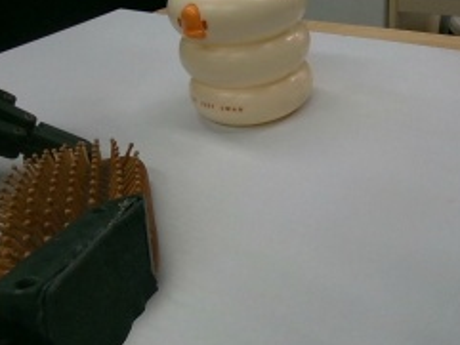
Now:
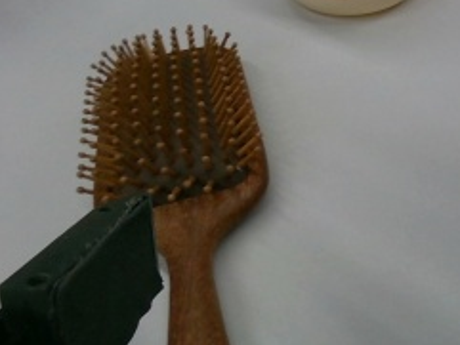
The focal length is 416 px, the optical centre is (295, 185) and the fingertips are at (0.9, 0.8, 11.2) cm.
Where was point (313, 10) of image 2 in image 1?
[219, 123]
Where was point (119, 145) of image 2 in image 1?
[9, 242]
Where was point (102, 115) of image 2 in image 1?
out of view
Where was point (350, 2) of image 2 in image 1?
[246, 114]
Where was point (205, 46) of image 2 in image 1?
[110, 156]
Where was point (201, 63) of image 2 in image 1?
[100, 169]
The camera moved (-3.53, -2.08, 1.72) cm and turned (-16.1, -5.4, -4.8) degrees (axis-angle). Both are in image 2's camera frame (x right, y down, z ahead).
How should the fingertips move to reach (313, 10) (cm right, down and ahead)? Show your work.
Same point in image 1: (219, 123)
Lens distortion: small
Without the rotation = (219, 123) rotated by (16.1, 5.4, 4.8) degrees = (265, -9)
Parallax in x = 265 − 313 = -48 px
Pixels from centre = 265 − 295 = -30 px
Depth = (focal length × move right − pixels from centre × move ahead) ÷ parallax = (416 × (-3.53) − (-30) × 1.72) ÷ (-48) = (-1468.48 − (-51.6)) ÷ (-48) = -1416.88 ÷ (-48) = 29.5 cm
Right of the camera = (x − centre x) × depth ÷ focal length = (313 − 295) × 29.5 ÷ 416 = 1.3 cm
Down from the camera = (y − centre y) × depth ÷ focal length = (10 − 185) × 29.5 ÷ 416 = -12.4 cm
Offset = (right, down, depth) − fingertips = (1.3, -12.4, 29.5) − (0.9, 0.8, 11.2) = (0.4, -13.2, 18.3) cm
Between the fingers? no
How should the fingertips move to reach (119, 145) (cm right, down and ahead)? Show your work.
Same point in image 1: (9, 242)
Lens distortion: small
Without the rotation = (9, 242) rotated by (16.1, 5.4, 4.8) degrees = (63, 103)
Parallax in x = 63 − 119 = -56 px
Pixels from centre = 63 − 295 = -232 px
Depth = (focal length × move right − pixels from centre × move ahead) ÷ parallax = (416 × (-3.53) − (-232) × 1.72) ÷ (-56) = (-1468.48 − (-399.04)) ÷ (-56) = -1069.44 ÷ (-56) = 19.1 cm
Right of the camera = (x − centre x) × depth ÷ focal length = (119 − 295) × 19.1 ÷ 416 = -8.1 cm
Down from the camera = (y − centre y) × depth ÷ focal length = (145 − 185) × 19.1 ÷ 416 = -1.8 cm
Offset = (right, down, depth) − fingertips = (-8.1, -1.8, 19.1) − (0.9, 0.8, 11.2) = (-9.0, -2.6, 7.9) cm
Between the fingers? no
